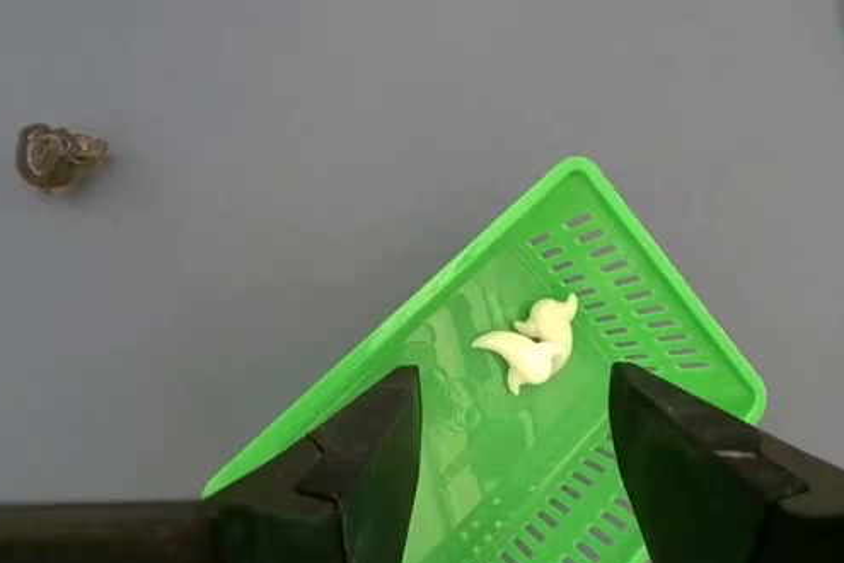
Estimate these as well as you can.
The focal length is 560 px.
State whether the green tray at (667, 342) appears left or right of the gripper. Reply in plain English. -> I'm going with right.
How far past the fingertips, in the pointing direction, is the green tray at (667, 342)? Reply in plain English. -> Approx. 0.091 m.
